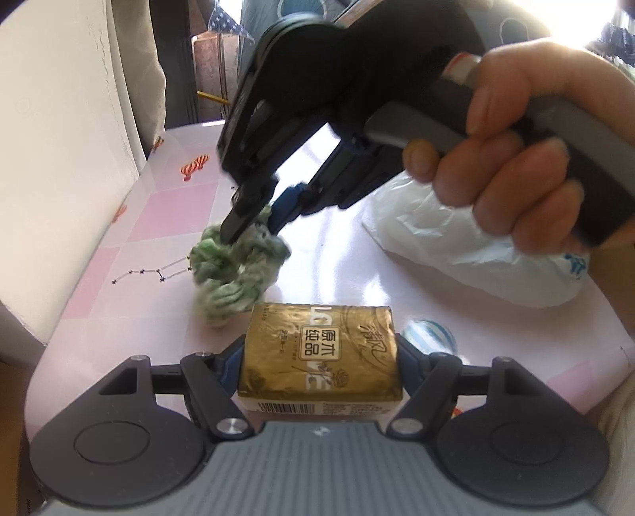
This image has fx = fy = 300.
Give a pixel on the gold tissue pack, and its distance along the optical axis in cm.
Answer: (322, 349), 12.0 centimetres
From where this photo was taken, how far away is the white plastic bag @ (476, 246)?
Answer: 20.3 centimetres
Are the camera and the scrunchie separated by more than 42 centimetres?
Answer: no
How do the spot at pixel (303, 289) and the spot at pixel (488, 205) compare, which is closer to the camera?
Answer: the spot at pixel (488, 205)
Give a pixel on a pink table, and its distance along the optical axis in cm.
Answer: (167, 214), 30.8 centimetres
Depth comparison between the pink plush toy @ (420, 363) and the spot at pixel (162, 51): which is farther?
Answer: I can't see the pink plush toy here.
